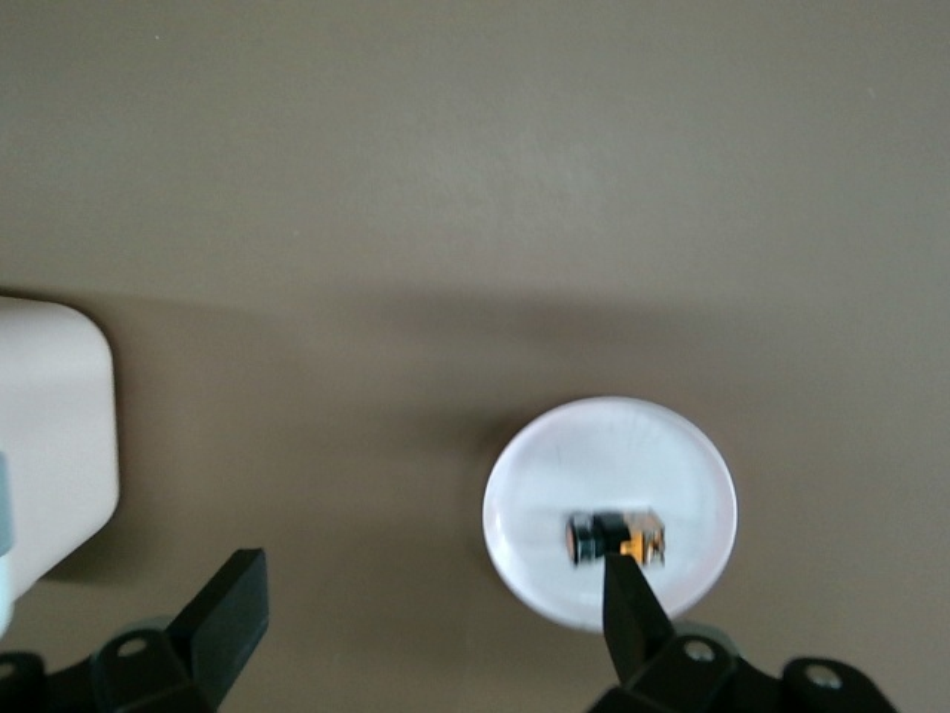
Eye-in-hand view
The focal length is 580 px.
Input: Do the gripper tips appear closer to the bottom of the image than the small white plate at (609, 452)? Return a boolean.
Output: True.
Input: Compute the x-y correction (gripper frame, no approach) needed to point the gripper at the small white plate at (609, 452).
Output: You'd move 112 millimetres right and 41 millimetres down.
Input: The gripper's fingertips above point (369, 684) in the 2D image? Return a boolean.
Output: True.
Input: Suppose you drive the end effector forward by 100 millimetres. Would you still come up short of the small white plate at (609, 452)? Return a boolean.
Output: True
